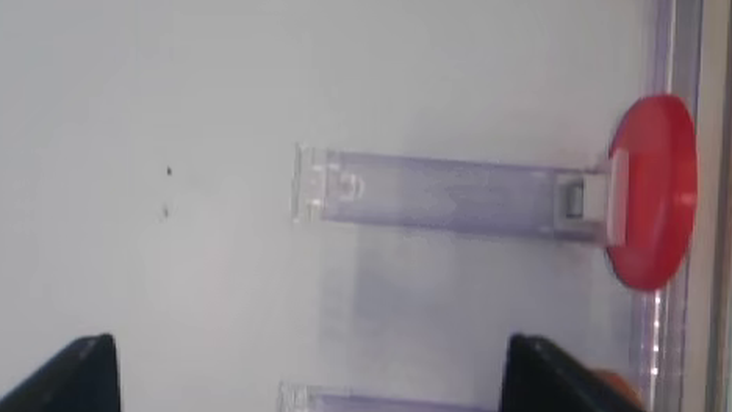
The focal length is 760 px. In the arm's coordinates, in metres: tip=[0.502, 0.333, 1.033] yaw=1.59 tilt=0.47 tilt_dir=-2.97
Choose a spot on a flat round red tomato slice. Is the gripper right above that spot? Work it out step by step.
Flat round red tomato slice: at (653, 191)
Where the gripper would land: (343, 289)
Error right in the picture ≈ 0.124 m
Error up in the picture ≈ 0.042 m
Picture right, in the arm's axes = (cos(yaw), sin(yaw)) = (cos(1.59), sin(1.59)) = (-0.019, 1.000)
Picture up, in the arm's axes = (-sin(yaw), cos(yaw)) = (-1.000, -0.019)
Move = error right * picture right + error up * picture up = 0.124 * (-0.019, 1.000) + 0.042 * (-1.000, -0.019) = (-0.044, 0.123) m
New position = tip + move = (0.502, 0.333) + (-0.044, 0.123) = (0.458, 0.456) m
Length of the move = sqrt((-0.044)^2 + 0.123^2) = 0.131 m
Lined up (within 0.02 m)? 0.131 >= 0.02, so no
